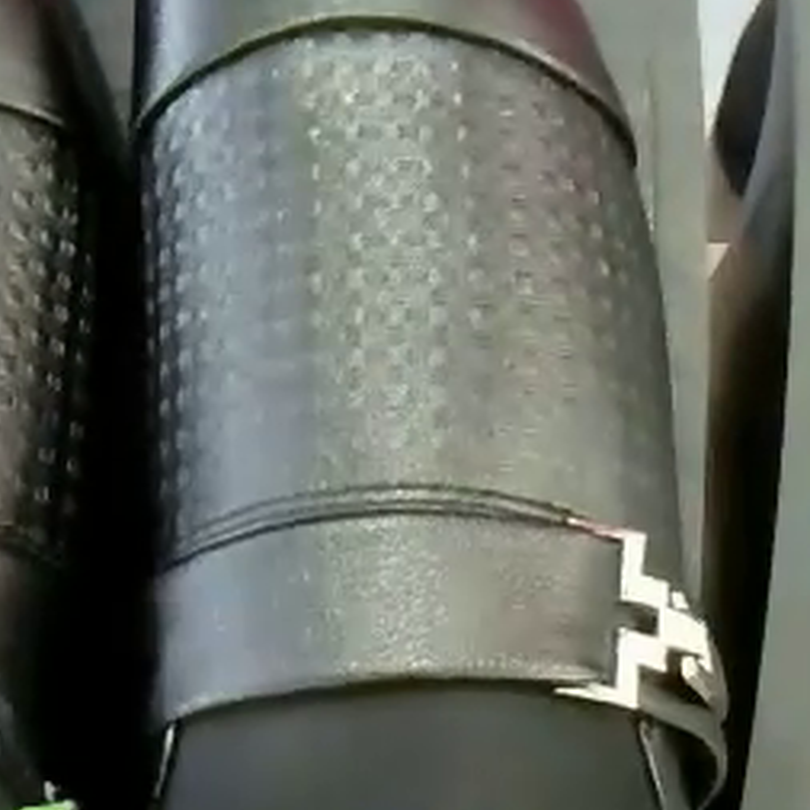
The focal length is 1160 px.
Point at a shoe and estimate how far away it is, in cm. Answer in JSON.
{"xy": [417, 465], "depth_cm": 13.7}
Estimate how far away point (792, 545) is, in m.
0.21
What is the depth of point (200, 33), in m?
0.16
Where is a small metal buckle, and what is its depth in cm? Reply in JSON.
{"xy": [667, 645], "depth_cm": 14.0}
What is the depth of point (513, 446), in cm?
13.9
